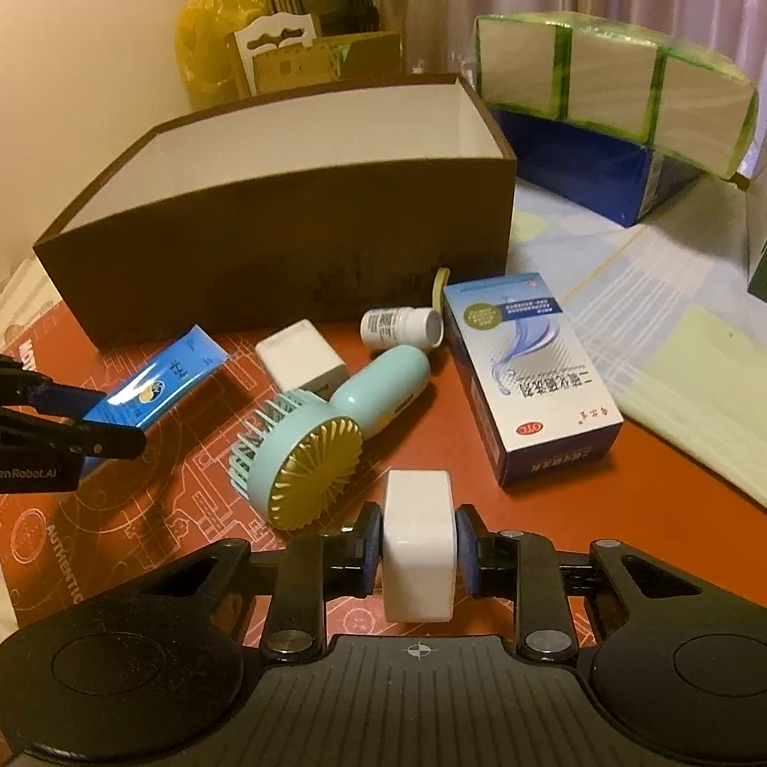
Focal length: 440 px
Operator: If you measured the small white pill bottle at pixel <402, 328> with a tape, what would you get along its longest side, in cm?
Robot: roughly 5.3 centimeters
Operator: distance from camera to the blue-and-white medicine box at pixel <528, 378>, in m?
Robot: roughly 0.221 meters
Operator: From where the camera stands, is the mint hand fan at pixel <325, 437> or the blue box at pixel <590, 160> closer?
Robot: the mint hand fan
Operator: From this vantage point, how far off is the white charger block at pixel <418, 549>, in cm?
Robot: roughly 11.7 centimeters
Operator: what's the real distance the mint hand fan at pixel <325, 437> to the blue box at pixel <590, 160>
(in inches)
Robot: roughly 13.9 inches
